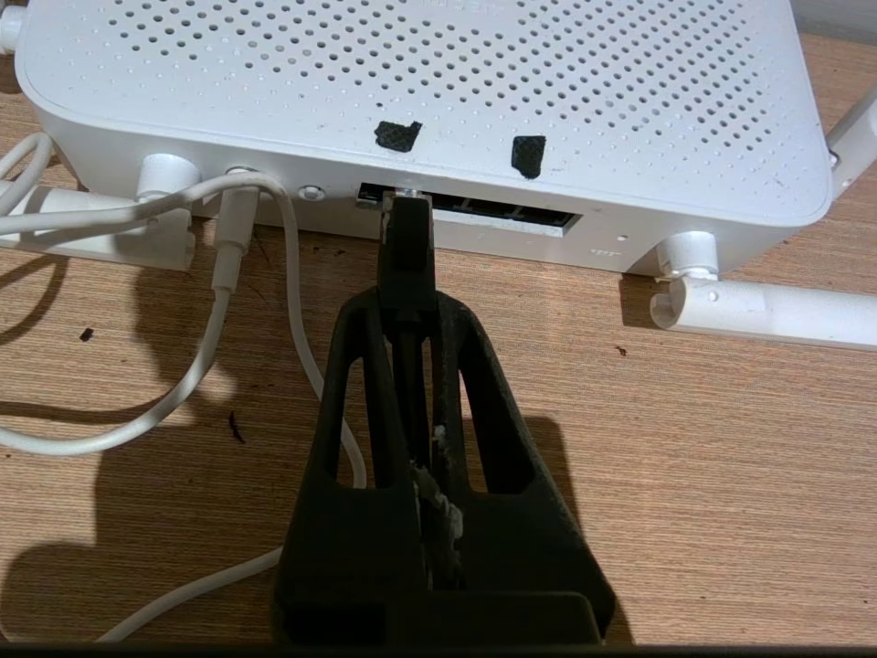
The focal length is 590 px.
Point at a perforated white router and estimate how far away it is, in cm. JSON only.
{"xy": [656, 85], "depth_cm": 14.4}
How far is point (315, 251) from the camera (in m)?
0.160
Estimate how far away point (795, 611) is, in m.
0.143
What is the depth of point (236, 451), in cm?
14.0
